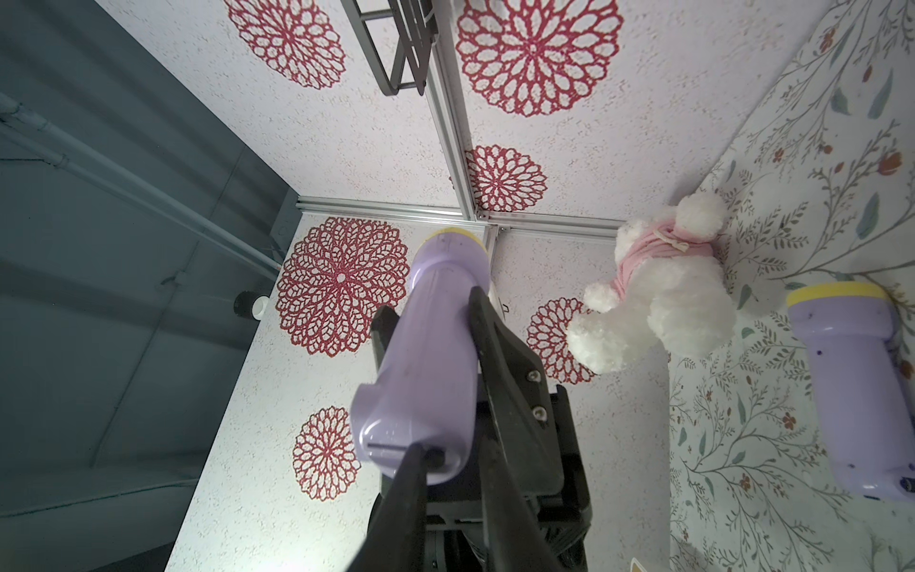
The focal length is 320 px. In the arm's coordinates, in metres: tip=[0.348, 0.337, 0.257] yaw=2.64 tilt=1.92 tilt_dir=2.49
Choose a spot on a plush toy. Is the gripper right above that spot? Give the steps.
Plush toy: pixel (665, 299)
Where the gripper would land: right of the picture
Error right in the picture: about 0.302 m (measured parallel to the ground, though from here the point appears left of the landing spot)
Error up in the picture: about 0.044 m
Picture right, in the arm's axes = (cos(yaw), sin(yaw)) = (cos(2.64), sin(2.64)) = (-0.877, 0.481)
Picture up, in the arm's axes = (-sin(yaw), cos(yaw)) = (-0.481, -0.877)
Move = error right * picture right + error up * picture up = 0.302 * (-0.877, 0.481) + 0.044 * (-0.481, -0.877) = (-0.286, 0.107) m
Target = tip + move = (0.348, 0.337) + (-0.286, 0.107) = (0.062, 0.444) m
Length of the move = sqrt((-0.286)^2 + 0.107^2) = 0.305 m
Lined up (within 0.02 m)? 0.305 >= 0.02, so no
